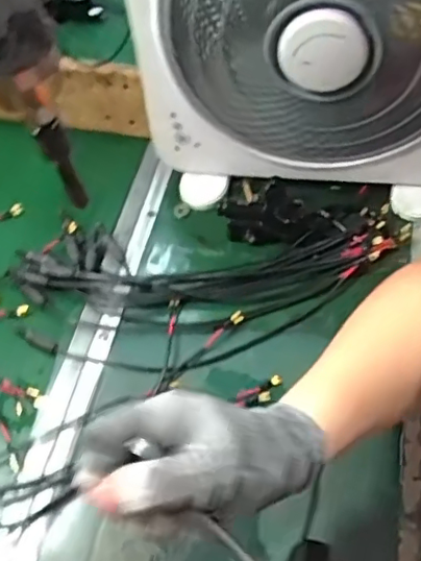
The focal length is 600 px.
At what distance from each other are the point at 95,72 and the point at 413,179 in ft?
1.16

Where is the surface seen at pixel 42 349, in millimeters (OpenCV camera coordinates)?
(-152, 64, 564)

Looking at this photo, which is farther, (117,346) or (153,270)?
(153,270)

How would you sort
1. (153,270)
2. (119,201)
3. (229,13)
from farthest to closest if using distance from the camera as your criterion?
(119,201) > (153,270) > (229,13)

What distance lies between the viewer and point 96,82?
0.67m

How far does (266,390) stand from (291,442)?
21.0 centimetres

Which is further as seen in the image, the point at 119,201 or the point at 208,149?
the point at 119,201

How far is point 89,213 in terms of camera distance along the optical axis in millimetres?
739

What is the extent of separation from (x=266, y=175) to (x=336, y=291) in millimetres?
152

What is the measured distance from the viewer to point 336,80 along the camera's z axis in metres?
0.51

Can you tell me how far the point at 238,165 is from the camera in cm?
63.3

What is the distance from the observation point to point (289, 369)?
1.752 ft

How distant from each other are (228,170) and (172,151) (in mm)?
62

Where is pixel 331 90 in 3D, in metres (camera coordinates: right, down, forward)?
(0.106, -0.163, 0.518)

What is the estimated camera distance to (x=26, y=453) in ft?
1.66

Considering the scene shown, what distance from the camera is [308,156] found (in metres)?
0.60

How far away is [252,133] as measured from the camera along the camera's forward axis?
1.931 ft

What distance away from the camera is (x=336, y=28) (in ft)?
1.54

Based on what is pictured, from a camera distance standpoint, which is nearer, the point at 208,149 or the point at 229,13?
the point at 229,13

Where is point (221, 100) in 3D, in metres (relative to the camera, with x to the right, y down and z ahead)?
(0.012, -0.165, 0.561)

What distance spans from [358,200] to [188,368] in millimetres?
258

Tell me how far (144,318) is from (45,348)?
9.3cm

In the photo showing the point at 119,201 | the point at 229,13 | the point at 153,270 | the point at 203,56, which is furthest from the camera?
the point at 119,201
